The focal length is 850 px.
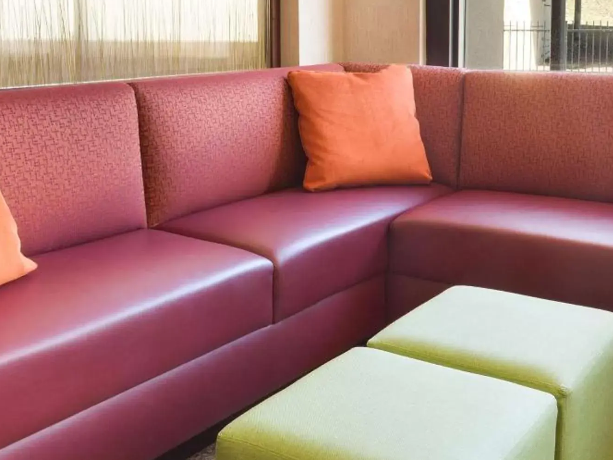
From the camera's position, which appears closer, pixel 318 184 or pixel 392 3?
pixel 318 184

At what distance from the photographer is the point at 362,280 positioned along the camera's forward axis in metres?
2.63

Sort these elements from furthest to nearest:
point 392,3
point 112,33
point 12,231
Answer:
point 392,3 → point 112,33 → point 12,231

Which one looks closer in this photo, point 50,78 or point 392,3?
point 50,78

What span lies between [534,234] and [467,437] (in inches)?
47.4

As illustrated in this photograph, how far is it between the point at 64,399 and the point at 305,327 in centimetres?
83

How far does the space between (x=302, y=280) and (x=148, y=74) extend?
1.06 m

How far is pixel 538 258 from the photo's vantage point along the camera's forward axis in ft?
7.87

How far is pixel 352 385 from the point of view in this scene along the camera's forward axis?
4.98ft

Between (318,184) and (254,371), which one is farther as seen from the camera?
(318,184)

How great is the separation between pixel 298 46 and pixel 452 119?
0.76 metres

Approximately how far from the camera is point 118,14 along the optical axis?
2828mm

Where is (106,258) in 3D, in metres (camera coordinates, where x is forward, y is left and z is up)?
(2.18, 0.50, -0.07)

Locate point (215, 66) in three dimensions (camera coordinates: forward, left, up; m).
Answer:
(3.26, 0.35, 0.63)

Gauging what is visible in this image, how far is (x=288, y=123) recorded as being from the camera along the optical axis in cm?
303

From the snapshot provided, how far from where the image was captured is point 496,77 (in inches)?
121

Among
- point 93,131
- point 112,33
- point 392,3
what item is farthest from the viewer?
point 392,3

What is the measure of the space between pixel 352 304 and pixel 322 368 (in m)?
0.99

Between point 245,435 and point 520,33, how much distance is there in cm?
269

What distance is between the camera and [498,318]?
6.03 ft

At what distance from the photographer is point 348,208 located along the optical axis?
2.73m

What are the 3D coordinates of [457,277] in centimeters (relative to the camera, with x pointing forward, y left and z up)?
(257, -46, -14)

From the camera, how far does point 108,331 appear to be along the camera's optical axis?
181cm
